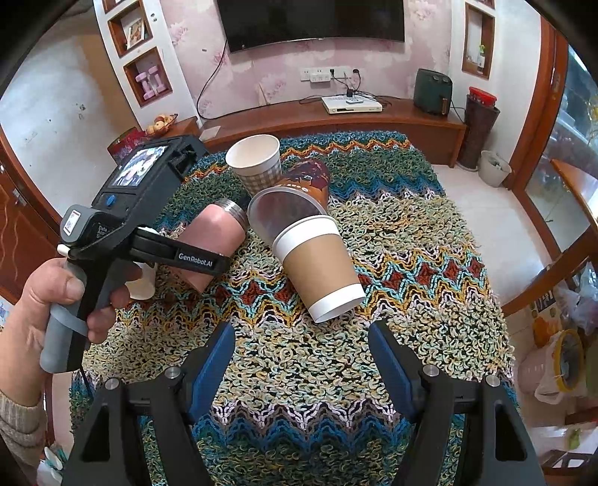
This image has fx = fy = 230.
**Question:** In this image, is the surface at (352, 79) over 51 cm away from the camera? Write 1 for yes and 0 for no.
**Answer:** 1

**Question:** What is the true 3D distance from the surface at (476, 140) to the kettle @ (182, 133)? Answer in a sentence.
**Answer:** The camera can't see the kettle from here.

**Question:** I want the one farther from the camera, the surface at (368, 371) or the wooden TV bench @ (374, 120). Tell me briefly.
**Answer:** Farther: the wooden TV bench @ (374, 120)

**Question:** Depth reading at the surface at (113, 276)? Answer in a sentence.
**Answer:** The depth is 11.3 cm.

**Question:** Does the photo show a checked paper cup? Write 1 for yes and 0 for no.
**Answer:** 1

